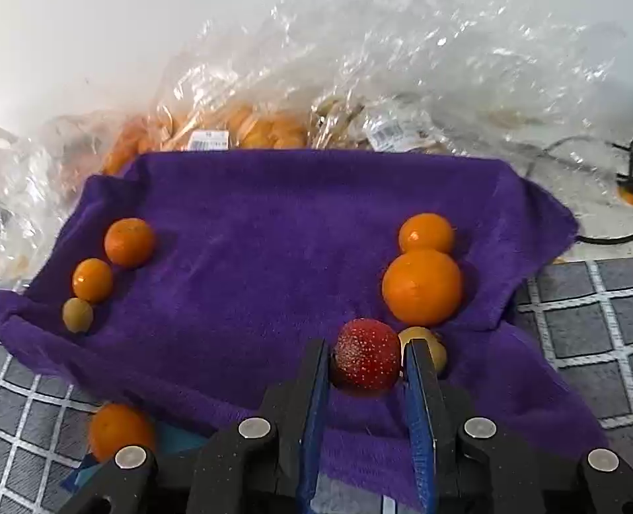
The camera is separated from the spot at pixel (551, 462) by 0.065 m.
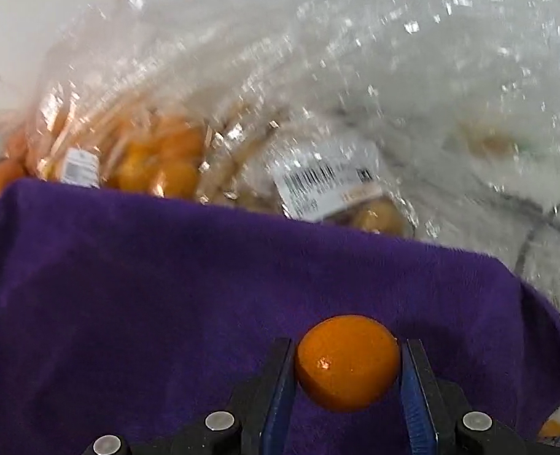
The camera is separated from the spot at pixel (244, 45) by 0.223 m.
